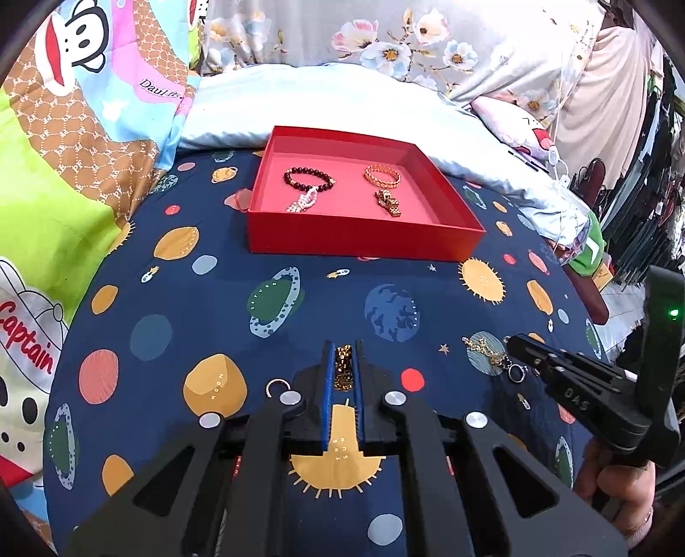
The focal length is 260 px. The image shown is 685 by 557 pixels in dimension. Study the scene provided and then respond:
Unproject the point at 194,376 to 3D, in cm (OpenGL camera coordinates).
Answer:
(-10.4, -6.8, -15.4)

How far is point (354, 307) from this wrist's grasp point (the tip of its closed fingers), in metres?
0.091

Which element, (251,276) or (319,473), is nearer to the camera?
(319,473)

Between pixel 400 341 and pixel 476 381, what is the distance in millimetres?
79

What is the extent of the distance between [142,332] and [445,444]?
0.706 ft

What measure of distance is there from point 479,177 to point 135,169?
0.607 m

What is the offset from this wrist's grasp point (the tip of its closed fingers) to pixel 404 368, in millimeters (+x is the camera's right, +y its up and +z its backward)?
(49, -35, -64)

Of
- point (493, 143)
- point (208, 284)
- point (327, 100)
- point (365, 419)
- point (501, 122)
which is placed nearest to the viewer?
point (365, 419)

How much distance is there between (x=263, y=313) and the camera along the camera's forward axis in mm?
200

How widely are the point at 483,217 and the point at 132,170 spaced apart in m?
0.537

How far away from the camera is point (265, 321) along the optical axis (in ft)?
0.644

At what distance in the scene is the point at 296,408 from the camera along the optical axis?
2.93 inches

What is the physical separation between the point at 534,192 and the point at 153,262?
0.755 meters

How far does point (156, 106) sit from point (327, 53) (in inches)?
34.23

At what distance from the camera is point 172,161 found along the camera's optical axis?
0.330 m

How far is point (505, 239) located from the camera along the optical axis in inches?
14.01

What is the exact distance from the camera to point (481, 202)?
42.5 centimetres

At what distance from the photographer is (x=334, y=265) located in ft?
0.810

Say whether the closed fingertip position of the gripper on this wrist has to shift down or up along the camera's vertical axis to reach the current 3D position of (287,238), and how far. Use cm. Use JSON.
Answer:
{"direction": "up", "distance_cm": 7.0}

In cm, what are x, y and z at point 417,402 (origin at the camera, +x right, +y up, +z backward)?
(2.4, -4.0, -7.5)

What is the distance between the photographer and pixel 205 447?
53 mm

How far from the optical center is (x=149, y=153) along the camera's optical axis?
0.854 feet

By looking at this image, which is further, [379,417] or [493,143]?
[493,143]

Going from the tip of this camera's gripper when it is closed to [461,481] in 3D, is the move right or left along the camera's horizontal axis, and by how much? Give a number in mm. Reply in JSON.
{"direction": "right", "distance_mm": 34}

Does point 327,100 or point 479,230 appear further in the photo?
point 327,100

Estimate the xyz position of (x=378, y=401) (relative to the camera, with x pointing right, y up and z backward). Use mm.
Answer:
(12, -41, -81)

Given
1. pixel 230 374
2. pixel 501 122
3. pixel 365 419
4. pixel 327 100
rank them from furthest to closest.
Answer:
pixel 501 122, pixel 327 100, pixel 230 374, pixel 365 419
